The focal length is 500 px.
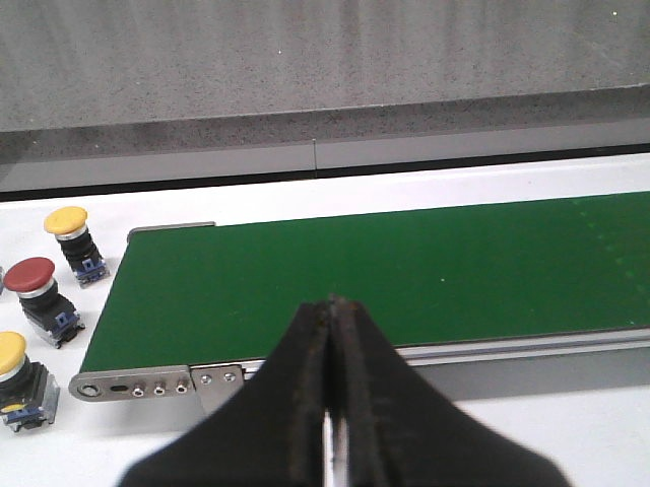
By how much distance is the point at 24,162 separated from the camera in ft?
1.95

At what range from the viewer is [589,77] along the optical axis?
590mm

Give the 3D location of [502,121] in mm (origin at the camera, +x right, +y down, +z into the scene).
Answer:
(207, -117, 588)

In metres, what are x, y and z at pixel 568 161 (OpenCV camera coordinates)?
(0.302, -0.074, 0.626)

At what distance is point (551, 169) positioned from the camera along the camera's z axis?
61.4cm

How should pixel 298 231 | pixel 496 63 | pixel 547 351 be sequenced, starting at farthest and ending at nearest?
pixel 496 63 > pixel 298 231 > pixel 547 351

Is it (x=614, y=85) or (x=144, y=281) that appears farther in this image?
(x=614, y=85)

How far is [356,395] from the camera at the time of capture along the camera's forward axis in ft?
0.26

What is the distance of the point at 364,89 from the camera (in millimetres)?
599

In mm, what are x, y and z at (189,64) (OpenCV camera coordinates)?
(-189, -217, 693)

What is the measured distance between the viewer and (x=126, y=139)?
0.58m

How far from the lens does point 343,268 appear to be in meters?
0.40

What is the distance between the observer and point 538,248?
40.5 centimetres

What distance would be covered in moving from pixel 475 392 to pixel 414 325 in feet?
0.28

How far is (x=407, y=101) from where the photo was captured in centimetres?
57.0

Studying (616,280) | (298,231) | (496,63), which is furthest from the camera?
(496,63)

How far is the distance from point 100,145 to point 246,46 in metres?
0.27

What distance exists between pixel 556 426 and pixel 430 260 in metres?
0.15

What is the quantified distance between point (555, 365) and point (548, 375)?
0.040ft

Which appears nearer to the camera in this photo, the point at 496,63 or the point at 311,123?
the point at 311,123

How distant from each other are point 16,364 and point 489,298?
33.5 cm

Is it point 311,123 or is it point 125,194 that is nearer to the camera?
point 311,123

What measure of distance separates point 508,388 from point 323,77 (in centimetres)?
42.4
